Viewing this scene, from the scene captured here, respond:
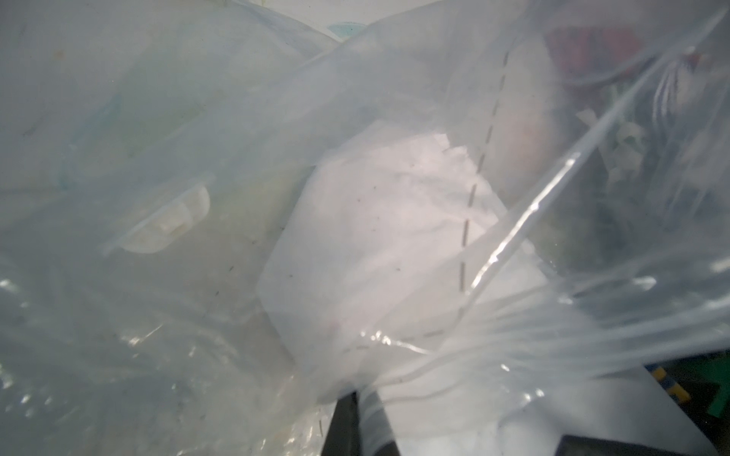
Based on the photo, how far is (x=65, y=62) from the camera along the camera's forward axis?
7.04 inches

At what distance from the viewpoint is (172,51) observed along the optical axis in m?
0.195

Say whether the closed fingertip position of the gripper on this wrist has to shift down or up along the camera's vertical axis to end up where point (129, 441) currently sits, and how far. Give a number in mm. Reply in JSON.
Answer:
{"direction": "down", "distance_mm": 58}

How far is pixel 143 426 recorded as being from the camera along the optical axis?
0.146 m

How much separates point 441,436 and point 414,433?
0.064 ft

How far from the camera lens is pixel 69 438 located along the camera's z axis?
0.135m

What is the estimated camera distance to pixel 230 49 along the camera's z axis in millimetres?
203

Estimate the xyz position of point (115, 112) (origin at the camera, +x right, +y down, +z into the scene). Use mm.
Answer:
(-169, -81, 178)

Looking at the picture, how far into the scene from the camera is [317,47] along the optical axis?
0.219 metres

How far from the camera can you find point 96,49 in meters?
0.185

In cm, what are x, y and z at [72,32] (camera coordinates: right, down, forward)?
(-20.7, -13.9, 18.4)

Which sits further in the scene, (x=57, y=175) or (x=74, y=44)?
(x=74, y=44)

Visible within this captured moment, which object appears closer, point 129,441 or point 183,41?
point 129,441

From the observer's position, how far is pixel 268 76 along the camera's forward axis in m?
0.203

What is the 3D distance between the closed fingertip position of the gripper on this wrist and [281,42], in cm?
24.2

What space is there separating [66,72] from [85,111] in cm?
3.2

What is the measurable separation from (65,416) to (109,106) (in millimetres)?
181

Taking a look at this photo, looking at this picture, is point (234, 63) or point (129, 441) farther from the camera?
point (234, 63)

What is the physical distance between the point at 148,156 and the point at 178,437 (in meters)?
0.168

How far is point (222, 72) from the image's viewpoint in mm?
197

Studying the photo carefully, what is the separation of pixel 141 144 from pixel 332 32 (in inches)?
6.88

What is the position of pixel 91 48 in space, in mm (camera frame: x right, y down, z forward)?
(-193, -127, 184)

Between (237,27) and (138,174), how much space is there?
5.34 inches

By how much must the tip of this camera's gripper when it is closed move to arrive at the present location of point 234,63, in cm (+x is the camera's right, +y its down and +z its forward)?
(-9.8, -17.8, 10.5)
